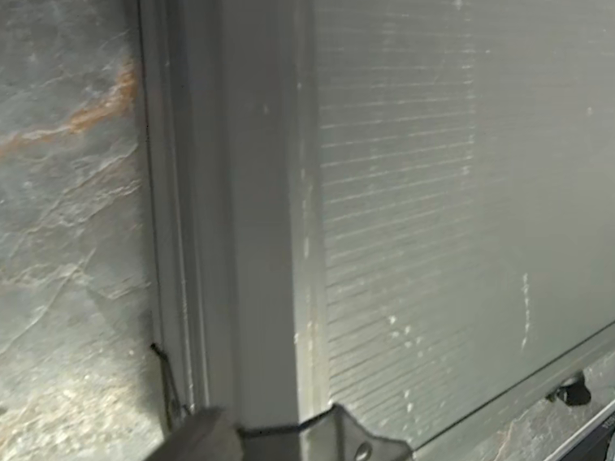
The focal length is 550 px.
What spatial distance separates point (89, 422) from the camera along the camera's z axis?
24.1 centimetres

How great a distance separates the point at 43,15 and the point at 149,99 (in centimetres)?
4.4

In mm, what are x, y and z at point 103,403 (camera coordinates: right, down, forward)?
(-70, 57, 242)

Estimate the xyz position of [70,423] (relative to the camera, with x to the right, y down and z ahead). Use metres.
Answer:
(-0.079, 0.061, 0.238)

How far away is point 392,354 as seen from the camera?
178mm

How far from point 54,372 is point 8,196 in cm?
6.1

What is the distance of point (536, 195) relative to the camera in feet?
0.660

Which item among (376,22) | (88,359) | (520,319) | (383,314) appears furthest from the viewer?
(88,359)

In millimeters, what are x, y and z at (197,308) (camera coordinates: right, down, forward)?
(-30, 20, 182)

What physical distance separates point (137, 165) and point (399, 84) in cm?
11.3

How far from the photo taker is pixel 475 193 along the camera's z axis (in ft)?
0.606

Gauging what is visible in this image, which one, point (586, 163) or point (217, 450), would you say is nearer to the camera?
point (217, 450)

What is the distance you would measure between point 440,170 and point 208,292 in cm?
7.6

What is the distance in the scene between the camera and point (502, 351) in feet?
0.674

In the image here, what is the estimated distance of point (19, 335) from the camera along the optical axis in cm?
22.5

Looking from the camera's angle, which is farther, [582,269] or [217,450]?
[582,269]

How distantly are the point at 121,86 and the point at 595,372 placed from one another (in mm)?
391

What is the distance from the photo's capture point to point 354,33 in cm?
15.0

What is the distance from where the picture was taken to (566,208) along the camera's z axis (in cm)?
21.3

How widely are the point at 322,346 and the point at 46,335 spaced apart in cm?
11.2

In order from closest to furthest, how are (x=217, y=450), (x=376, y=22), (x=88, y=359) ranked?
(x=217, y=450) → (x=376, y=22) → (x=88, y=359)

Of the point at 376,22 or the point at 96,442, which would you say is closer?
the point at 376,22

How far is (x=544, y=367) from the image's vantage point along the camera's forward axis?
0.221 metres
